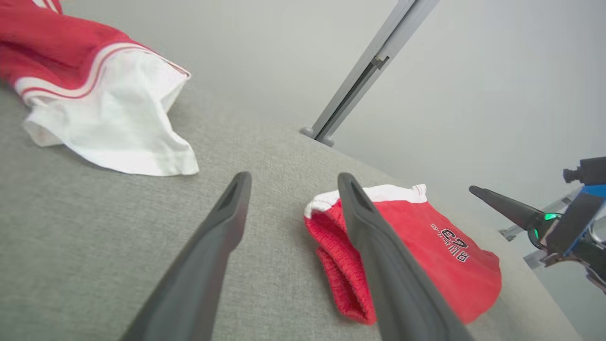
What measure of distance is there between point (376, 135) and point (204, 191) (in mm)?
613

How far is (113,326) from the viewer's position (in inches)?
4.44

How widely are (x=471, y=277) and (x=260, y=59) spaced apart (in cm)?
56.0

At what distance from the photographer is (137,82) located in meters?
0.165

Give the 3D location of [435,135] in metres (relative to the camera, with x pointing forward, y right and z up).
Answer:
(0.711, 0.413, 0.090)

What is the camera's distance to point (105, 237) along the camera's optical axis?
0.447ft

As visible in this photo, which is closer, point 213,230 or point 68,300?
point 213,230

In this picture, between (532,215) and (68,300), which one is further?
(532,215)

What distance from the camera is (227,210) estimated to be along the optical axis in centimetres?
7.9

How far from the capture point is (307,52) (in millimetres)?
547

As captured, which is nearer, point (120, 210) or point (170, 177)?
point (120, 210)

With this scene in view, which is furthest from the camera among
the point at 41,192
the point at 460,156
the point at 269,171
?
the point at 460,156

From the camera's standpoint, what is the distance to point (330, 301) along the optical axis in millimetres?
180

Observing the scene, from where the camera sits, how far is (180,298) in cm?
5.5

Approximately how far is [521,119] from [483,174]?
225 millimetres

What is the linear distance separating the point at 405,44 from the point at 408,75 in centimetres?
7.7

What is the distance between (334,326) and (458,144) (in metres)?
0.759

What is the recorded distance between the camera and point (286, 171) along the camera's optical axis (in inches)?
10.49

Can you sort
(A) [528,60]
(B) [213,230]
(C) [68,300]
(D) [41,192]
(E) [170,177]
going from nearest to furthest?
(B) [213,230]
(C) [68,300]
(D) [41,192]
(E) [170,177]
(A) [528,60]

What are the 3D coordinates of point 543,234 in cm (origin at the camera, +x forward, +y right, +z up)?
(26.6, 29.1, -8.5)

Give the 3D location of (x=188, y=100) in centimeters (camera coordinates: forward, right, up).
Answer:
(26.9, -13.3, 7.5)

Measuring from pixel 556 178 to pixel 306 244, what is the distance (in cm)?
115.0

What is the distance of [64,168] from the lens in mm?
150
